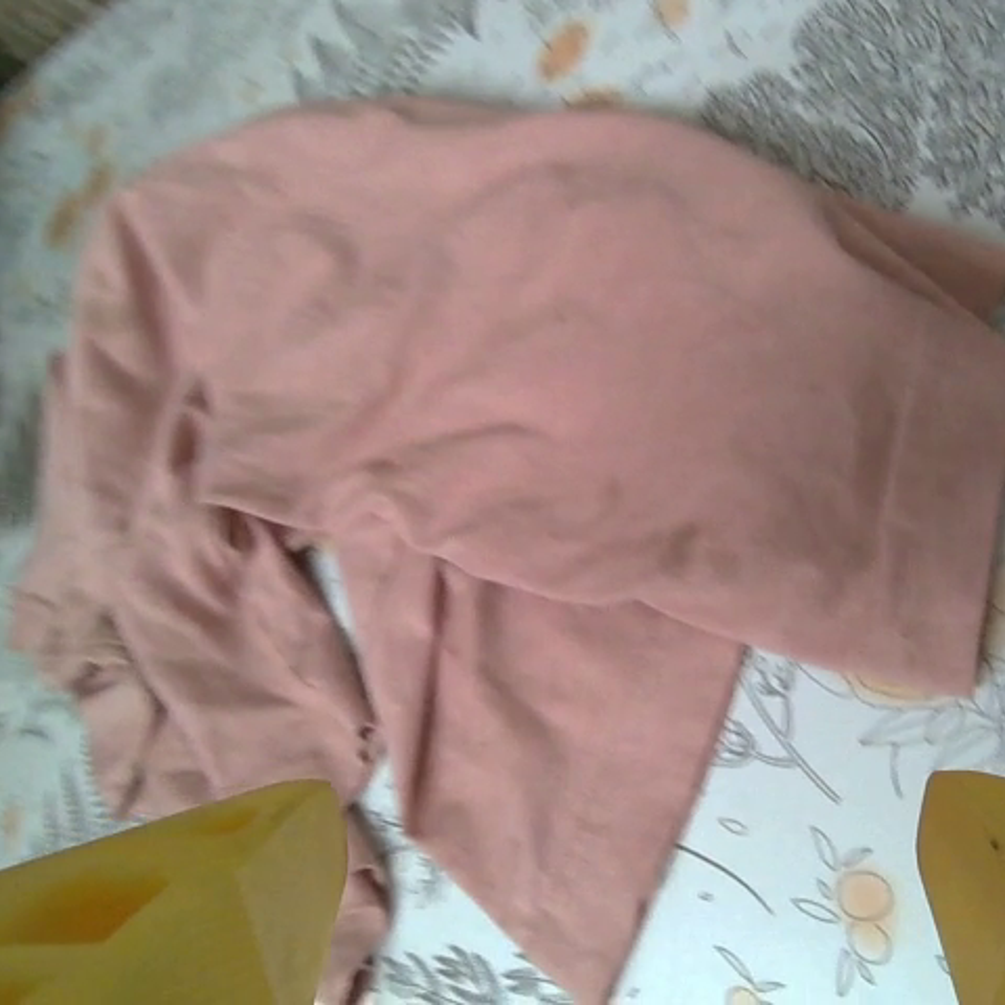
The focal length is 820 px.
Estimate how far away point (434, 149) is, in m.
0.291
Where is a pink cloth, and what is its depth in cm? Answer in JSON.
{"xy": [618, 403], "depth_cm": 23.8}
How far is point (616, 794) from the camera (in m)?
0.229
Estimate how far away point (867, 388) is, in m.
0.204
